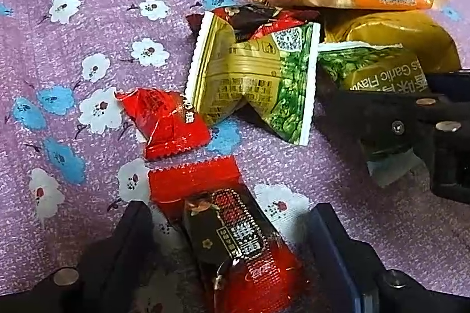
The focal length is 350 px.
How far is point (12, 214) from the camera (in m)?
0.119
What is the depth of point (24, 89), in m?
0.145
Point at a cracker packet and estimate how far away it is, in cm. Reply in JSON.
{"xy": [267, 72], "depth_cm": 13.5}
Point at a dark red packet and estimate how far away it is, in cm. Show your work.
Position in the image: (172, 129)
Edge pixels: (151, 89), (181, 152)
Apparent size = sqrt((181 - 151)**2 + (152 - 89)**2) = 70 px
Real size ~ 2.9 cm
Depth = focal length * real size / apparent size = 350 * 2.9 / 70 = 14.5 cm
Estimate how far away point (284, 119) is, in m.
0.147
